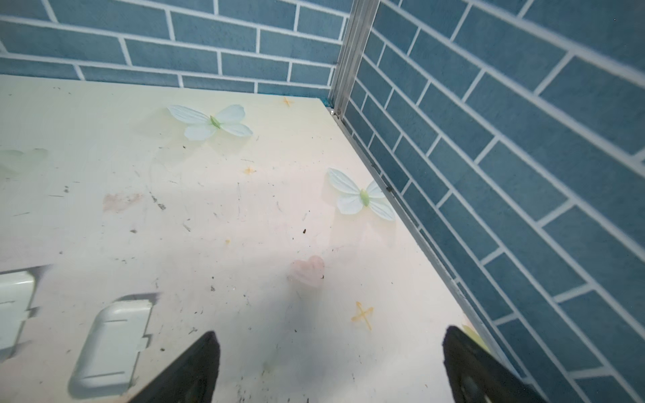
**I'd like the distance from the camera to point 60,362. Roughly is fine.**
15 cm

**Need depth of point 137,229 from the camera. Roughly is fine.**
21 cm

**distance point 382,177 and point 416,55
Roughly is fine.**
19 cm

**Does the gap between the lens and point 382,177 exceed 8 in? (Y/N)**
Y

